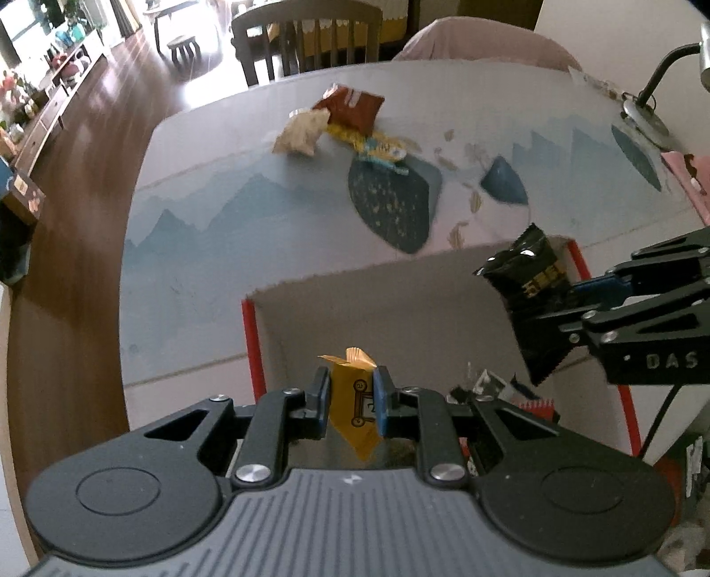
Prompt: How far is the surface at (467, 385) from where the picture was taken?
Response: Roughly 30.2 centimetres.

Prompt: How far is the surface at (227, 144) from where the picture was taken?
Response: Roughly 43.8 centimetres.

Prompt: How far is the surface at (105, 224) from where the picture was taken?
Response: Roughly 134.1 centimetres.

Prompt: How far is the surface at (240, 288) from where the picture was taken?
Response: Roughly 34.7 centimetres.

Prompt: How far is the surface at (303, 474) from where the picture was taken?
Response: Roughly 6.0 centimetres.

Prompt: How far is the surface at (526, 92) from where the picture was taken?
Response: Roughly 50.7 centimetres.

